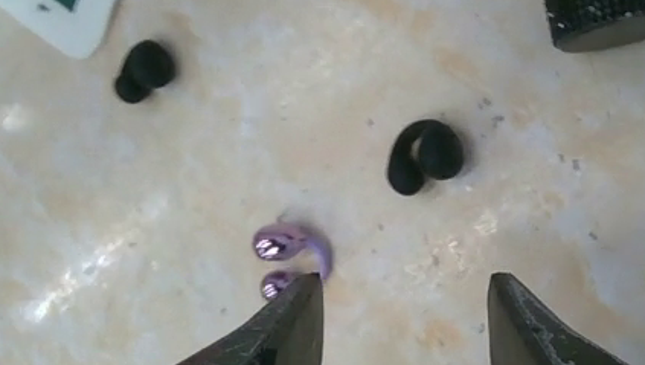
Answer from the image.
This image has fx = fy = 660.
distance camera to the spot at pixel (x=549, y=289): 7.7 in
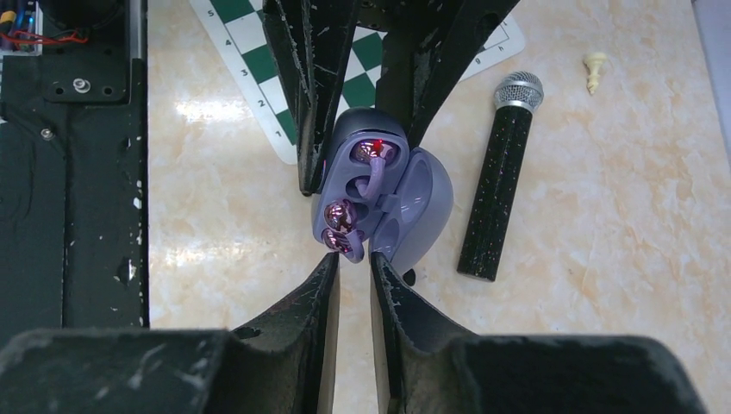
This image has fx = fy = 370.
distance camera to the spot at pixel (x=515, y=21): 18.0 in
